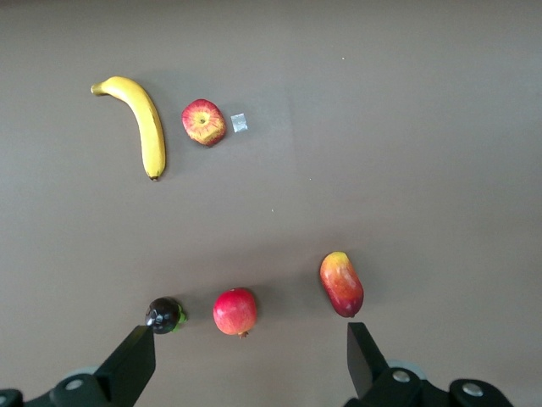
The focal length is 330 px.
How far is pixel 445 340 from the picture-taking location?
0.643m

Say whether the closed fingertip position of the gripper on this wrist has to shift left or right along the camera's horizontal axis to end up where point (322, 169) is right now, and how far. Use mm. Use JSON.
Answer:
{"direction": "right", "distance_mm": 99}

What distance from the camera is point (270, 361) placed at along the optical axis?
640 mm

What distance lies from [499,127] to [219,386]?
28.45 inches

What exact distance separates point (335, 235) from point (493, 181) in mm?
311

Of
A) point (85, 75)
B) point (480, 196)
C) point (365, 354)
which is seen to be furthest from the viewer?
point (480, 196)

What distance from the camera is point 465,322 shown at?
0.639 metres

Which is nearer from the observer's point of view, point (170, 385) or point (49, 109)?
point (49, 109)

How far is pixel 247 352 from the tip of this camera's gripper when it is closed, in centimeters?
52.2

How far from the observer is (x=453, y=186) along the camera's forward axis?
0.607 meters

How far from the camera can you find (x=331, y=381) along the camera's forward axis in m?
0.648

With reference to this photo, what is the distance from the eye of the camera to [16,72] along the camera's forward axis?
568 mm

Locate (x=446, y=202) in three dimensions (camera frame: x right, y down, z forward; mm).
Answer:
(323, -9, 610)

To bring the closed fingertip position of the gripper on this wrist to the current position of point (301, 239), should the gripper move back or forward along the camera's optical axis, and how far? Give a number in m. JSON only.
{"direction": "forward", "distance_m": 0.448}

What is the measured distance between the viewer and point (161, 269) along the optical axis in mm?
614

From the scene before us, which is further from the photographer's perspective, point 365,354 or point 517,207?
point 517,207

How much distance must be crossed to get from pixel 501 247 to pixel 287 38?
21.94 inches

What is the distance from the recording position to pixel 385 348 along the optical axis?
0.642m

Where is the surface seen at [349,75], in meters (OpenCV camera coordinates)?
(0.135, -0.233, 0.581)

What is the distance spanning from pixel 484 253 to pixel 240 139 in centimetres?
51.1

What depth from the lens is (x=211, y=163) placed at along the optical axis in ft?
1.949

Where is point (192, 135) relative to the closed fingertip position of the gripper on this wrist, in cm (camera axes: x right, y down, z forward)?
(-12.1, -17.9, 36.9)

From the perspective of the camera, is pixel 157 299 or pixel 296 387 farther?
pixel 296 387

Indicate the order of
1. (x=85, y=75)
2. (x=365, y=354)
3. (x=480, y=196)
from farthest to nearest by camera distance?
(x=480, y=196) → (x=85, y=75) → (x=365, y=354)

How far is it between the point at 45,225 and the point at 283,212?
0.439m

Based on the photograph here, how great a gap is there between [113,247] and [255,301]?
28.4 cm

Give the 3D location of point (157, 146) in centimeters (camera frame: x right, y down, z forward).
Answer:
(-19.9, -10.4, 55.9)
